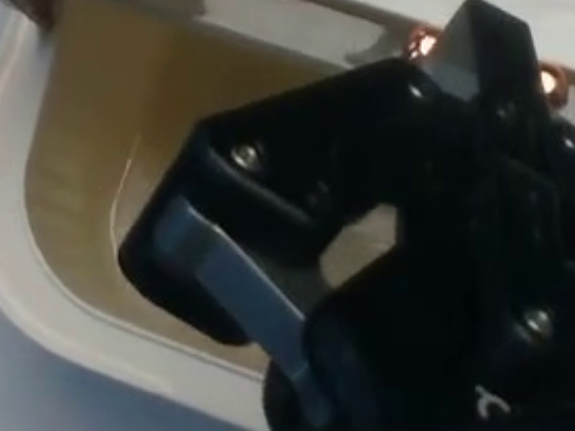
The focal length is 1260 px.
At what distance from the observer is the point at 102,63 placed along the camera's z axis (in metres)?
0.511

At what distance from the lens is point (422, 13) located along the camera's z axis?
0.324m

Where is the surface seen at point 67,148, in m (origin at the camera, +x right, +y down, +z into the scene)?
(-0.086, -0.026, 0.498)

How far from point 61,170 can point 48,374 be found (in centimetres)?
12.4

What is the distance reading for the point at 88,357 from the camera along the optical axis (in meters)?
0.444

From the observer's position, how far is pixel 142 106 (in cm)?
57.5

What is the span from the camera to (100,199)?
556mm

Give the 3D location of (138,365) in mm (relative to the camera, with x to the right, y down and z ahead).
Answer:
(-52, 53, 442)

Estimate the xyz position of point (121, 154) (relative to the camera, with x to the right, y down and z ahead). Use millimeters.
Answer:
(-75, -28, 571)

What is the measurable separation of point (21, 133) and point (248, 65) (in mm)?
155

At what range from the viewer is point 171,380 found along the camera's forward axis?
0.440m

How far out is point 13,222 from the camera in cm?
45.2

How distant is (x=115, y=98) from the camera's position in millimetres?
544

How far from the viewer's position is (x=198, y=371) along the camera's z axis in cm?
44.0
